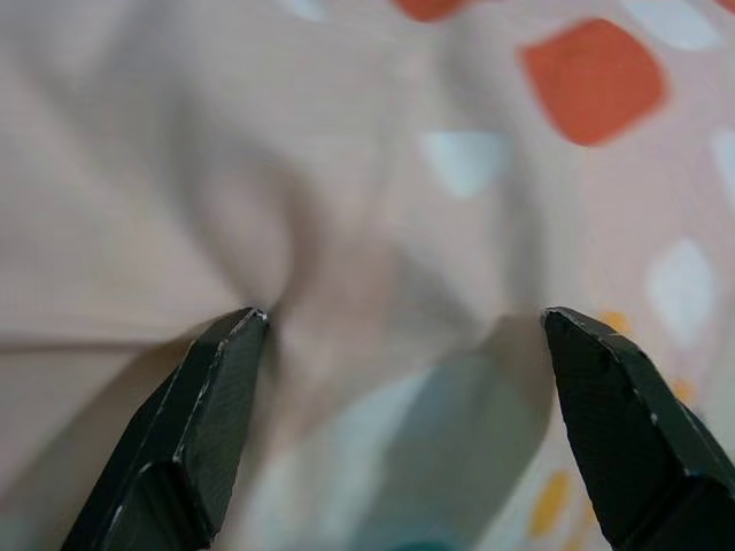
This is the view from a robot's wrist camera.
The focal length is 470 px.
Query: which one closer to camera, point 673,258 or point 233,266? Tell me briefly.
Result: Point 233,266 is closest.
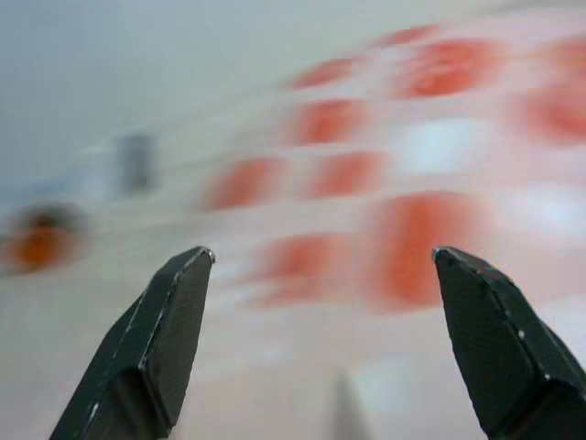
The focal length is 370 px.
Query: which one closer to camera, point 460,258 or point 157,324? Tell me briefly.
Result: Point 157,324 is closest.
